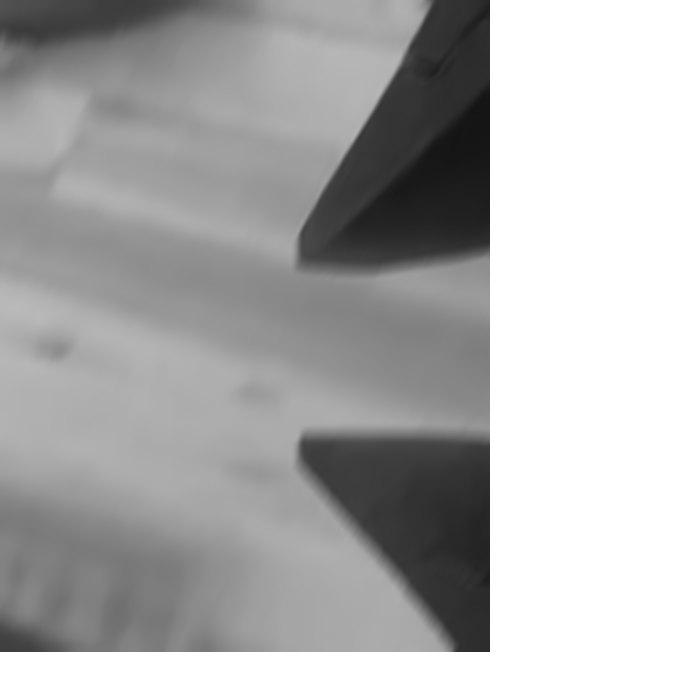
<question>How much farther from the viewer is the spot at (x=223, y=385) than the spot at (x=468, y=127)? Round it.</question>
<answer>Estimated 22 centimeters.</answer>
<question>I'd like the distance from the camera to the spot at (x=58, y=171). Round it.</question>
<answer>Maybe 33 centimeters.</answer>
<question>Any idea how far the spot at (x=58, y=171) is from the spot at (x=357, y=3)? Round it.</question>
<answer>Somewhere around 13 centimeters.</answer>
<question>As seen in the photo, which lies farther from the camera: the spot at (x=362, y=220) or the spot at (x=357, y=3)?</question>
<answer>The spot at (x=357, y=3) is the farther one.</answer>
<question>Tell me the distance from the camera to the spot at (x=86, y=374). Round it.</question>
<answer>Maybe 30 centimeters.</answer>
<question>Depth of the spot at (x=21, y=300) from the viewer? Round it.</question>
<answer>The camera is 31 centimeters from the spot at (x=21, y=300).</answer>
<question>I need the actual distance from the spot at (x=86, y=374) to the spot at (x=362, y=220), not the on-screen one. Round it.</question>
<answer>It comes to 22 centimeters.</answer>
